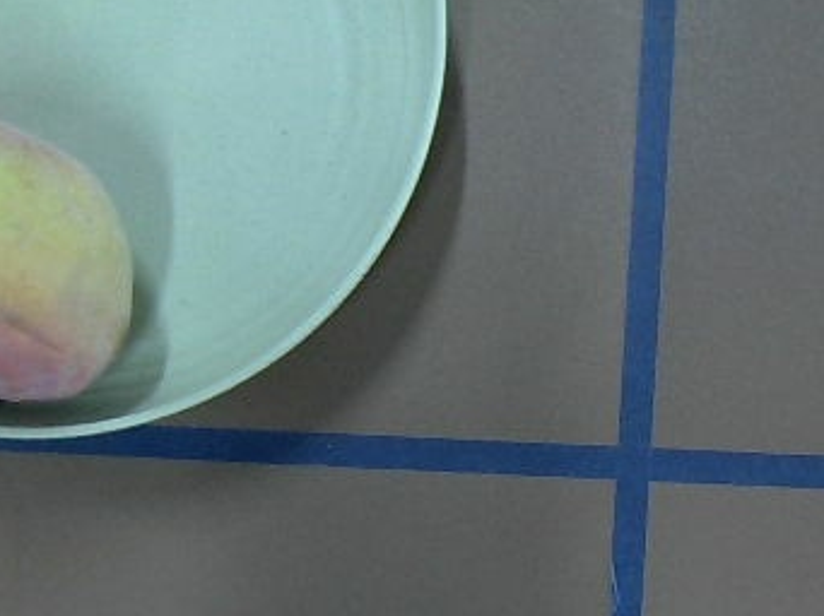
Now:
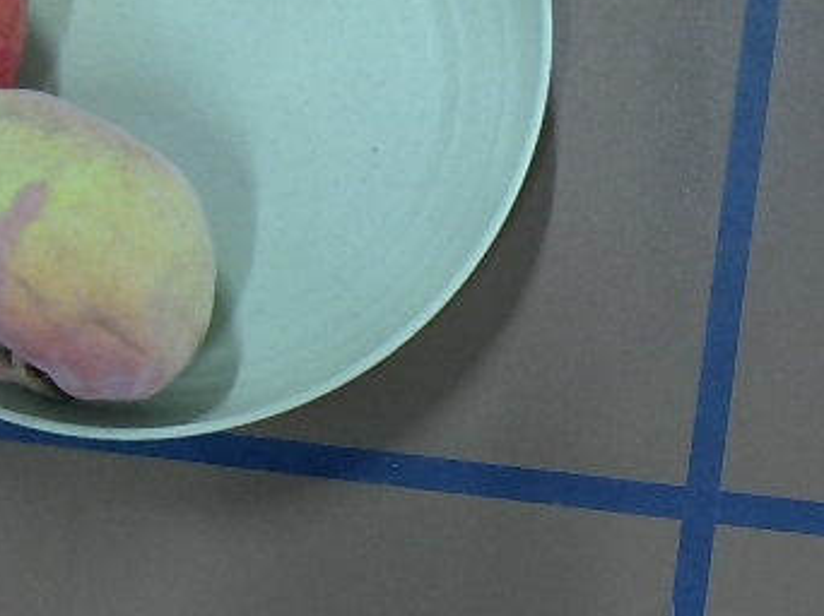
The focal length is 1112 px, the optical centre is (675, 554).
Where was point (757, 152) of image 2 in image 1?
[666, 107]
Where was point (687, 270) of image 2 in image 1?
[605, 230]
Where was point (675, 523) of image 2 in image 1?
[610, 483]
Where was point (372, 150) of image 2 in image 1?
[281, 132]
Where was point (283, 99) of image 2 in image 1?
[189, 88]
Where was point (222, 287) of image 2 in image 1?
[142, 279]
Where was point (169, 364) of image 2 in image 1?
[91, 360]
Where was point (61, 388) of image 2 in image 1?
out of view
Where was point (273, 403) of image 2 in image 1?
[200, 390]
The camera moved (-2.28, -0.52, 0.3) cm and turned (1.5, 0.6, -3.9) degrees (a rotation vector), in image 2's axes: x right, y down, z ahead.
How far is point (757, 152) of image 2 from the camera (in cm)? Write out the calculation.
Same point in image 1: (666, 107)
Lens distortion: small
Without the rotation = (666, 107) rotated by (-1.5, -0.6, 3.9) degrees = (684, 140)
Disparity in x = 684 − 757 = -73 px
Pixels from centre = 684 − 675 = 9 px
Depth = (focal length × move right − pixels from centre × move ahead) / disparity = (1112 × (-2.28) − 9 × 0.3) / (-73) = (-2535.36 − 2.7) / (-73) = -2538.06 / (-73) = 34.8 cm
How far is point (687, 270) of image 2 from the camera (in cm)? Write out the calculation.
Same point in image 1: (605, 230)
Lens distortion: small
Without the rotation = (605, 230) rotated by (-1.5, -0.6, 3.9) degrees = (615, 257)
Disparity in x = 615 − 687 = -72 px
Pixels from centre = 615 − 675 = -60 px
Depth = (focal length × move right − pixels from centre × move ahead) / disparity = (1112 × (-2.28) − (-60) × 0.3) / (-72) = (-2535.36 − (-18)) / (-72) = -2517.36 / (-72) = 35.0 cm
